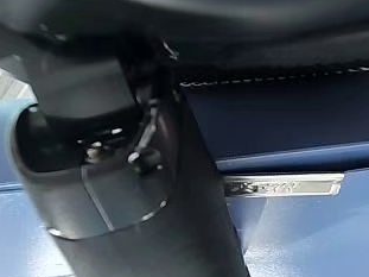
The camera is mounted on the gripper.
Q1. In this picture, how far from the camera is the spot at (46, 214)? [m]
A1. 0.069 m.

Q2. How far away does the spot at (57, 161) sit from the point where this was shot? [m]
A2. 0.067 m.

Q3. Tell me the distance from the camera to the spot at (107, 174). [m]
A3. 0.062 m.

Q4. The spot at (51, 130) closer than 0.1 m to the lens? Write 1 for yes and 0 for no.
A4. 1

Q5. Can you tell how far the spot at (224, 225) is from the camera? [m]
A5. 0.075 m.

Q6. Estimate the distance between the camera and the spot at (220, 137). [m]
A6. 0.089 m.

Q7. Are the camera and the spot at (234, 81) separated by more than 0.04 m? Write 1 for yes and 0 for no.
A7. 1

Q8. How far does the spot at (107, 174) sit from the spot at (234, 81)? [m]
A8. 0.047 m.

